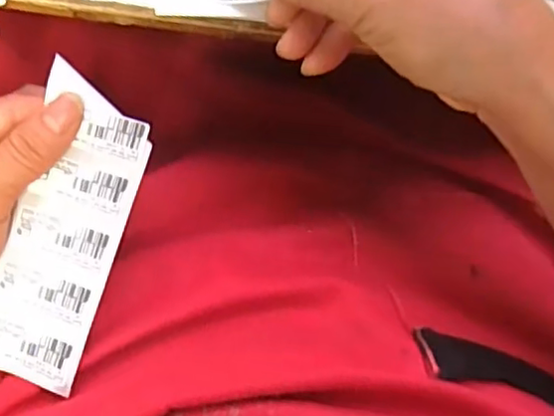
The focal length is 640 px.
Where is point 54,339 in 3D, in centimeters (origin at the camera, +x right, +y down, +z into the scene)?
(-10.0, 5.9, 28.1)

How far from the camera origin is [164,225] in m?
0.338

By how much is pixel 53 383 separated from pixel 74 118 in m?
0.117

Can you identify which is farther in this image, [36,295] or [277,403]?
[36,295]

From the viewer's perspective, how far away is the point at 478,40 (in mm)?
220

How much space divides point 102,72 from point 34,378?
18.1 centimetres

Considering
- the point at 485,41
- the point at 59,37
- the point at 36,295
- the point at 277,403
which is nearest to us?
the point at 485,41

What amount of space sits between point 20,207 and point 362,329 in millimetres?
160

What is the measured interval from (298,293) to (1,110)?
0.512 feet

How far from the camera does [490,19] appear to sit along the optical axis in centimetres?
21.8

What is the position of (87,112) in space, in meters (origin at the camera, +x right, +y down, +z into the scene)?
(-0.085, -0.042, 0.277)

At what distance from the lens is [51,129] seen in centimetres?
26.6

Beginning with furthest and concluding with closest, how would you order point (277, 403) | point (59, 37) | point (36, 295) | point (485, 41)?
point (59, 37) → point (36, 295) → point (277, 403) → point (485, 41)

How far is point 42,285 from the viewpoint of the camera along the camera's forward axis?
0.283 metres

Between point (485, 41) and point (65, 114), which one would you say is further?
point (65, 114)

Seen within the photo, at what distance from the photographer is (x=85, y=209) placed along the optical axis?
0.282m

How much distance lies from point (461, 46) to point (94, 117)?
0.509 feet

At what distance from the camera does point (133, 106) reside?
0.386 meters

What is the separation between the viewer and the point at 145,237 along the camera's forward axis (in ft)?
1.096

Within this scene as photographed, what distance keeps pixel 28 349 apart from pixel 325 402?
13.5 cm

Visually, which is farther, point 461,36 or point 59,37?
point 59,37

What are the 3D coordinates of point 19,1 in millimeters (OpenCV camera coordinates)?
(-114, -91, 270)

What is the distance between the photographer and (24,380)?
0.936 feet
